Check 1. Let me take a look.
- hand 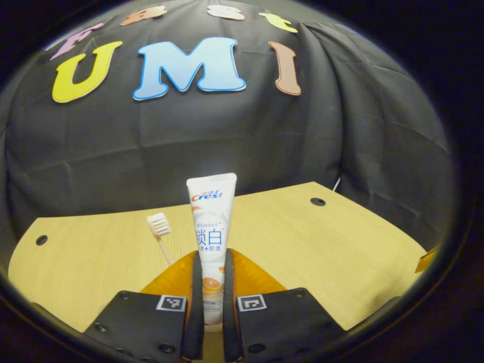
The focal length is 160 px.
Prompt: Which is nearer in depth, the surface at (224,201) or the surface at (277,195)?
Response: The closer one is the surface at (224,201).

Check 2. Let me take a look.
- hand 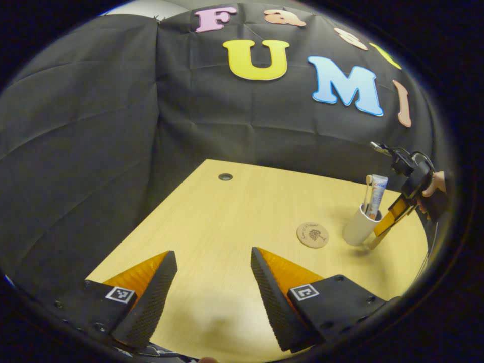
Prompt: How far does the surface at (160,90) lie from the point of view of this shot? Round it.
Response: It's roughly 0.77 m from the lens.

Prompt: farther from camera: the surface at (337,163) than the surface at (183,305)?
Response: yes

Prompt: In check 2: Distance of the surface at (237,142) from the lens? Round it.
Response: Roughly 0.83 m from the viewpoint.

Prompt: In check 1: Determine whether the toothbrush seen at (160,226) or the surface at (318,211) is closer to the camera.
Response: The toothbrush seen at (160,226) is closer.

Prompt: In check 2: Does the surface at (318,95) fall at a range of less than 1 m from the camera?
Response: yes

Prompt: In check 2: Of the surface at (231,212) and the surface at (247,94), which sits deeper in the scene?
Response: I'd go with the surface at (247,94).

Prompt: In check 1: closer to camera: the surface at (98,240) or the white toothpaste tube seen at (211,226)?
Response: The white toothpaste tube seen at (211,226), I think.

